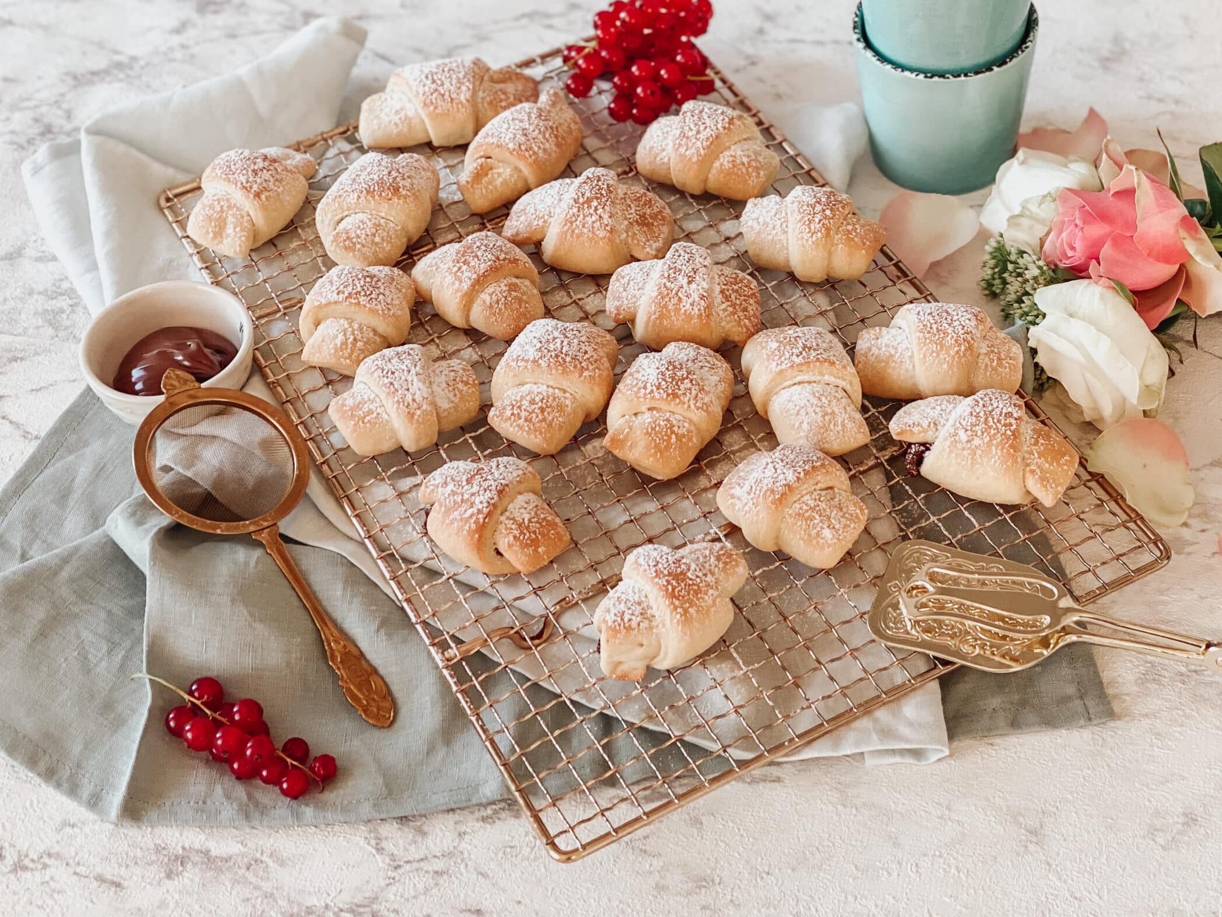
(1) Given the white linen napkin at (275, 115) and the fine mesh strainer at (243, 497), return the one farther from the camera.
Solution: the white linen napkin
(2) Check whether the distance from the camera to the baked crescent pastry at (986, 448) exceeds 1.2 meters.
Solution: nope
